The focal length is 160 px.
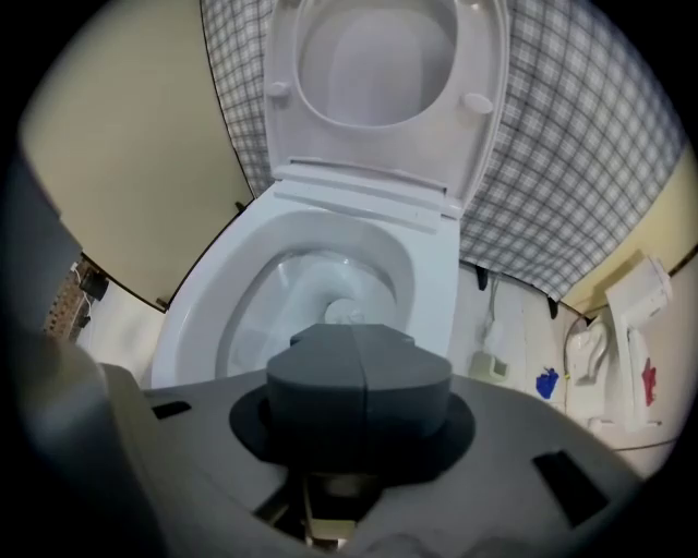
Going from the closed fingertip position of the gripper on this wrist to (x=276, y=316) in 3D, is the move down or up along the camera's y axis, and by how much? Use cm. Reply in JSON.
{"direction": "down", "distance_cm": 3.3}

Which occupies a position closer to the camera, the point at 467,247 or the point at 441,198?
the point at 441,198

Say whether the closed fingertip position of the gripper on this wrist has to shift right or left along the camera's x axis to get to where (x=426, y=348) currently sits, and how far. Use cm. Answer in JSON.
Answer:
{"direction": "right", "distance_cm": 8.3}

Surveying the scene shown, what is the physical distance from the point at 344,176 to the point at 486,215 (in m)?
0.540

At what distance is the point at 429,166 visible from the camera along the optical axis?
0.700 ft

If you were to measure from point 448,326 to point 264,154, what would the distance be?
3.116 feet

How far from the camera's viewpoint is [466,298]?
2.102 feet

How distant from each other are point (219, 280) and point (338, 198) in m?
0.225

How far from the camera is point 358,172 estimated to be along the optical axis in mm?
258

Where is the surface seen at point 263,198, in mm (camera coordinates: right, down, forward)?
(-172, -154, 283)

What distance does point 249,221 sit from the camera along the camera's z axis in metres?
0.251

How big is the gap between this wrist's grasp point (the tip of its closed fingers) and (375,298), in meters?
0.249

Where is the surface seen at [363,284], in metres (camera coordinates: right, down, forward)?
(0.028, 0.017, 0.363)

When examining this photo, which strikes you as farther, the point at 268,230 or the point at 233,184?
the point at 233,184

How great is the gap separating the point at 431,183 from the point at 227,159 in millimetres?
1058

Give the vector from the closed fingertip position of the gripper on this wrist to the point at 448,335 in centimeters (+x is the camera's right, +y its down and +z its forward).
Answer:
(11.0, 0.8, 4.7)

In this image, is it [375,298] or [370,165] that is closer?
[370,165]

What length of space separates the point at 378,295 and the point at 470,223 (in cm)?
49.6

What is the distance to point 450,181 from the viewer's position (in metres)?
0.218

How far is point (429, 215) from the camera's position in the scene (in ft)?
0.775

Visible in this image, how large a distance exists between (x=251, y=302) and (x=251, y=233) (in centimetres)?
14.3

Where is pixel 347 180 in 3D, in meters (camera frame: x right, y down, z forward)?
(-0.006, -0.168, 0.260)

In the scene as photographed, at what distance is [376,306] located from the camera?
34.4 cm

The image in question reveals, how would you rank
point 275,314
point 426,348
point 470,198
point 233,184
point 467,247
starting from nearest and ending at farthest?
point 426,348
point 470,198
point 275,314
point 467,247
point 233,184

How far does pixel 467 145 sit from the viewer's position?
167 millimetres

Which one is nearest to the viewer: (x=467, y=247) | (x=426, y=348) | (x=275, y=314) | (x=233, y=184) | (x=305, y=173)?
(x=426, y=348)

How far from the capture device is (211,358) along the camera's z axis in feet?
0.598
